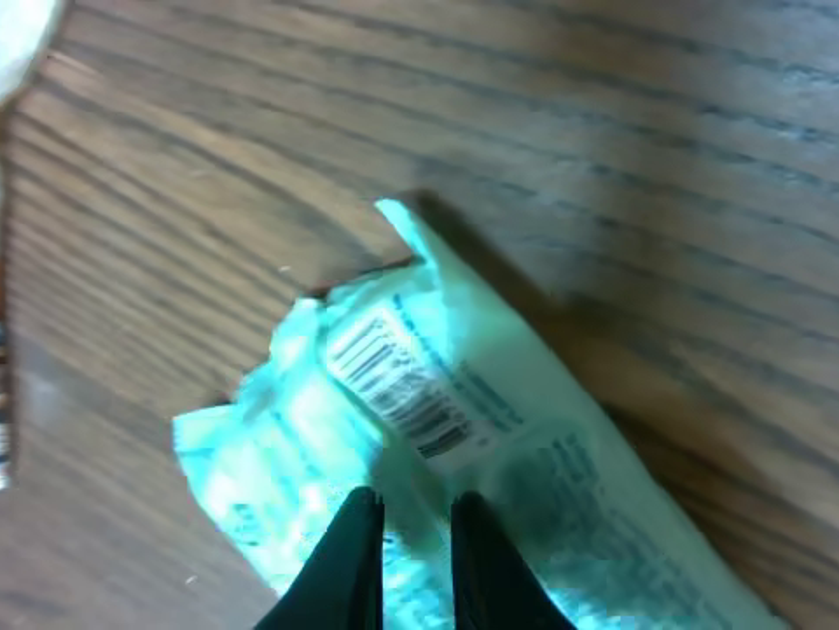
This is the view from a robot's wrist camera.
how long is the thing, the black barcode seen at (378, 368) Approximately 2.5cm
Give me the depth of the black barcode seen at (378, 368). Approximately 9.3cm
